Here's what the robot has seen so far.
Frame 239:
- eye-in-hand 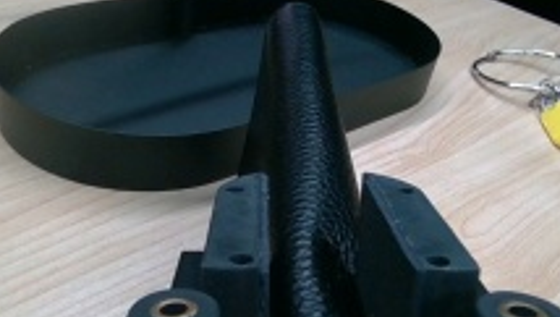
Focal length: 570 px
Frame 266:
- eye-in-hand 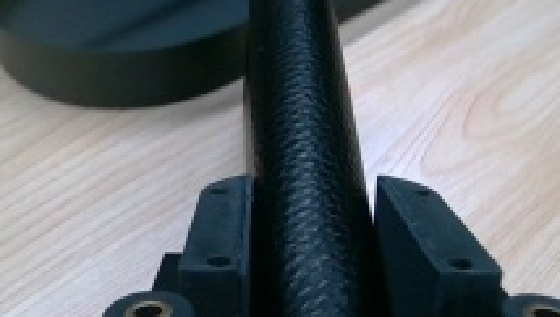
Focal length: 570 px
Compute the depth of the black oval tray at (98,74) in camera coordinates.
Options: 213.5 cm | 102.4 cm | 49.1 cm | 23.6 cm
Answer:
23.6 cm
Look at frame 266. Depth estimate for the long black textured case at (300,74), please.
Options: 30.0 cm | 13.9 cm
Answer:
13.9 cm
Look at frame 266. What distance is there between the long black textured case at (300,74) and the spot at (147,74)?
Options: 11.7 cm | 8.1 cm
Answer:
11.7 cm
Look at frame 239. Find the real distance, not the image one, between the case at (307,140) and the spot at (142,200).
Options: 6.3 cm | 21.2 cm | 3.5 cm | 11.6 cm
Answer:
11.6 cm
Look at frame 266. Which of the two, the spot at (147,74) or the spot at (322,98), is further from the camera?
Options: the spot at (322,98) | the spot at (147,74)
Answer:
the spot at (147,74)
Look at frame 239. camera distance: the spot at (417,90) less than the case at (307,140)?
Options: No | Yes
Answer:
No
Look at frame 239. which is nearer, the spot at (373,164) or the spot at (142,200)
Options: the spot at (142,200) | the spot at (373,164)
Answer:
the spot at (142,200)
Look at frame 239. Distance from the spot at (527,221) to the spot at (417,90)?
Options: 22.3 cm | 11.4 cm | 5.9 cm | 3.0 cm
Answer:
11.4 cm
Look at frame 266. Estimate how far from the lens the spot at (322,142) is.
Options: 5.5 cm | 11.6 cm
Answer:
11.6 cm
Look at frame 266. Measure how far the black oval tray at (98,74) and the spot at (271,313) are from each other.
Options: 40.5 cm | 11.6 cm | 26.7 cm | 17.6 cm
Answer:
17.6 cm
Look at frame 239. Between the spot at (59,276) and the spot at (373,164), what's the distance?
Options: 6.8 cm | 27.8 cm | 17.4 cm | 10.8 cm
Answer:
17.4 cm
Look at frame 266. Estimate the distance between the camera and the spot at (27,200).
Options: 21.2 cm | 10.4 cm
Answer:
21.2 cm
